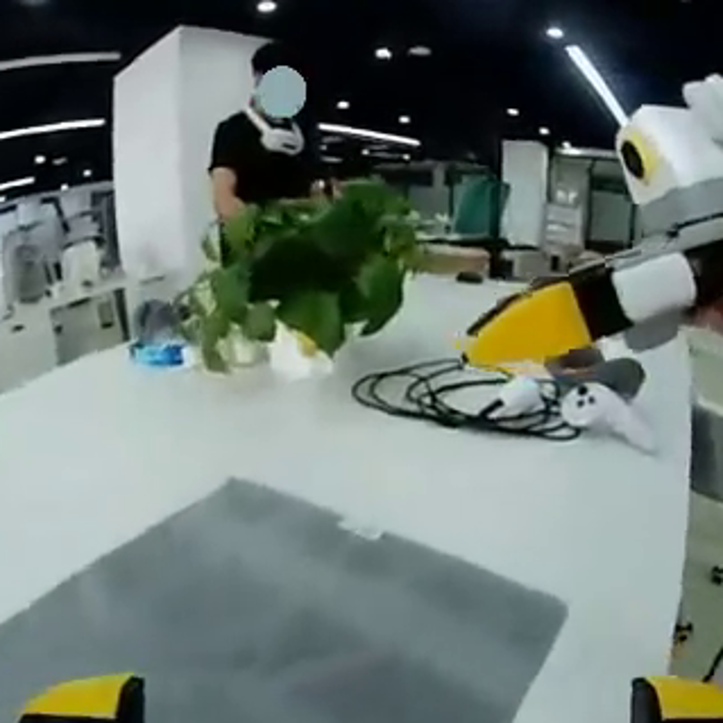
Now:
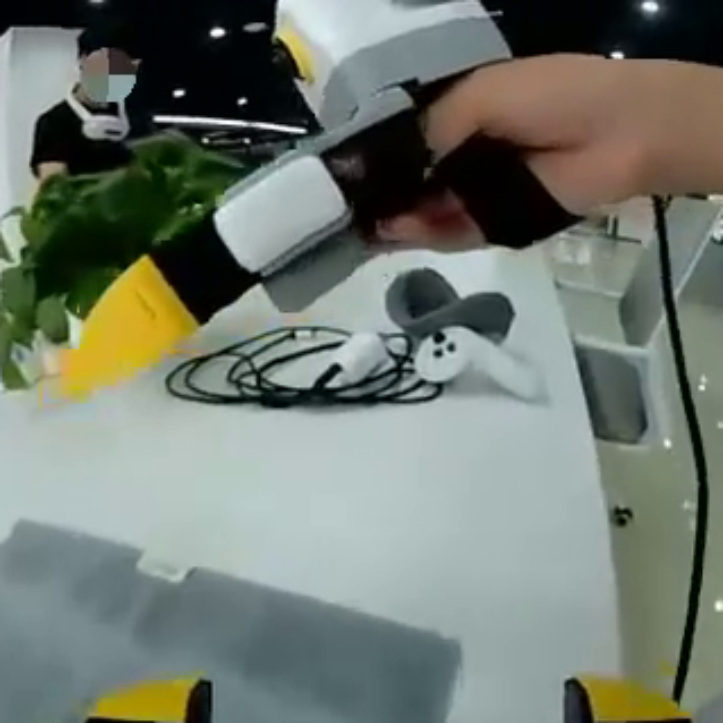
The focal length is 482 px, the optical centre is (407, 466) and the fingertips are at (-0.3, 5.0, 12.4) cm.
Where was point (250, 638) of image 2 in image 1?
[426, 582]
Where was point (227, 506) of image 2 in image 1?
[411, 494]
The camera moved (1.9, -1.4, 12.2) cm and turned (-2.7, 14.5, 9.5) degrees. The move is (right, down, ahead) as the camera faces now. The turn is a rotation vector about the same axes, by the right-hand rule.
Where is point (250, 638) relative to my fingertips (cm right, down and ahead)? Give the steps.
Match in image 1: (426, 582)
Lens distortion: too large to triangulate
Depth by eye ≈ 22.5 cm
Right of the camera ≈ -8.0 cm
Down from the camera ≈ 8.7 cm
From the fingertips = (right, down, depth) - fingertips = (-8.0, 8.7, 22.5) - (-0.3, 5.0, 12.4) = (-7.7, 3.7, 10.1) cm
If I closed now, would that point be between the fingertips? no
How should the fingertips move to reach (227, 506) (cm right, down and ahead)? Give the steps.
Match in image 1: (411, 494)
Lens distortion: too large to triangulate
Depth by eye ≈ 31.9 cm
Right of the camera ≈ -12.5 cm
Down from the camera ≈ 2.8 cm
From the fingertips = (right, down, depth) - fingertips = (-12.5, 2.8, 31.9) - (-0.3, 5.0, 12.4) = (-12.2, -2.2, 19.5) cm
If I closed now, would that point be between the fingertips? no
